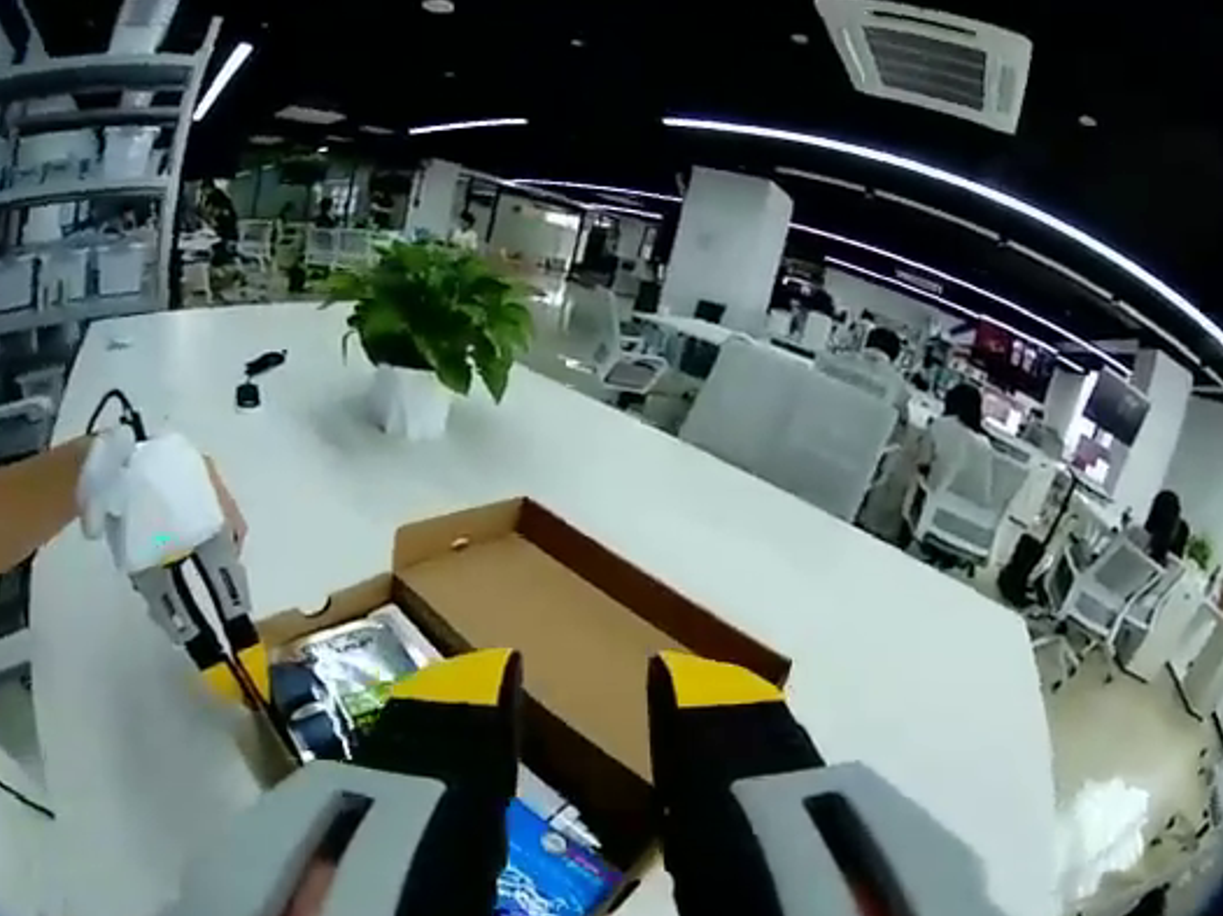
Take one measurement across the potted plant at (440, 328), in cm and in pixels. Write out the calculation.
Real size ≈ 26.5 cm
Edges: (370, 358), (523, 293)
Size in pixels = sqrt((523 - 370)^2 + (358 - 293)^2) = 166 px
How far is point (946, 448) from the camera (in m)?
1.920
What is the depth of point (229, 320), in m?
1.259
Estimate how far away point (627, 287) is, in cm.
529.6
